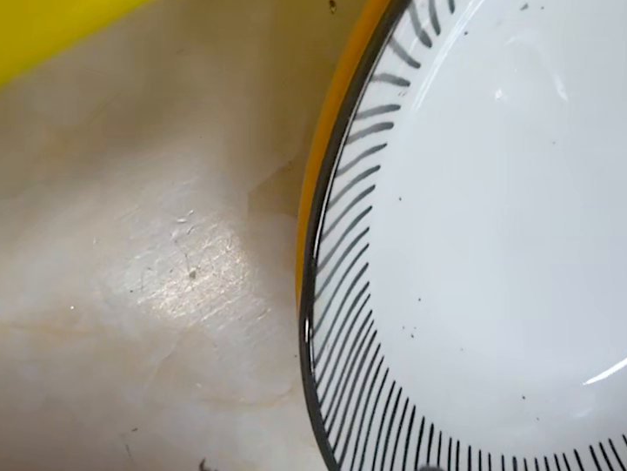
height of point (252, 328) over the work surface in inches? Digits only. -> 0.0
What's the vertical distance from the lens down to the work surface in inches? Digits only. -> 5.5
